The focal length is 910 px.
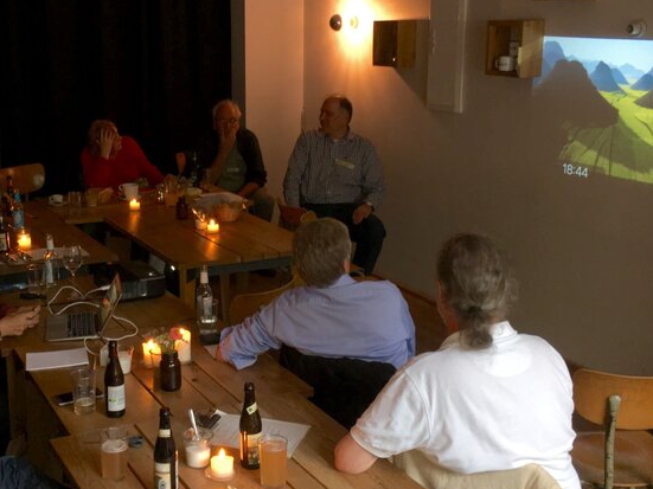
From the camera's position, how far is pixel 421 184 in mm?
5876

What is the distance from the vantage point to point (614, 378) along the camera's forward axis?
9.20 ft

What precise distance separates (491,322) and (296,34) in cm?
512

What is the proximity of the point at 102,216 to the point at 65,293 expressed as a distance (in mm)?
1354

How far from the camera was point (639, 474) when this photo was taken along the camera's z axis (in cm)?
300

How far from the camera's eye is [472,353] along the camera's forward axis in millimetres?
2181

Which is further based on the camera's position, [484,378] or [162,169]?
[162,169]

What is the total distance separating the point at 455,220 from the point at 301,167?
1018mm

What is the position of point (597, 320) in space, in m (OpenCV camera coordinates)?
(1.34, 0.38, 4.68)

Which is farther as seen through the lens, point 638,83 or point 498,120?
point 498,120

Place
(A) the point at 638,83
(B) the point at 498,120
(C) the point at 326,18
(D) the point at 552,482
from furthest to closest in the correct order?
(C) the point at 326,18
(B) the point at 498,120
(A) the point at 638,83
(D) the point at 552,482

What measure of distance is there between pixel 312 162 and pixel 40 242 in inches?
78.8

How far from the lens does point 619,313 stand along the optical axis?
14.9 ft

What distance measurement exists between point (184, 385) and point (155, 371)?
5.4 inches

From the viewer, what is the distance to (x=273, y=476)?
2.21 meters

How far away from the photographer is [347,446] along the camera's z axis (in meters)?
2.26

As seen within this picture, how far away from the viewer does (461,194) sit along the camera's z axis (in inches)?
218

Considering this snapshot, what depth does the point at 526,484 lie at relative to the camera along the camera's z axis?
7.10ft

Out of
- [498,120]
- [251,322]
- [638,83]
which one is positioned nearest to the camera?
[251,322]

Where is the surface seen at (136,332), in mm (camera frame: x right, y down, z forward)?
(-668, 310, 3147)

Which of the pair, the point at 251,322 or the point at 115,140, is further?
the point at 115,140

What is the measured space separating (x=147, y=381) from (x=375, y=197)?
10.5 feet

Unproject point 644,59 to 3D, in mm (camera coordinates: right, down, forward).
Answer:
(1432, -841, 4273)
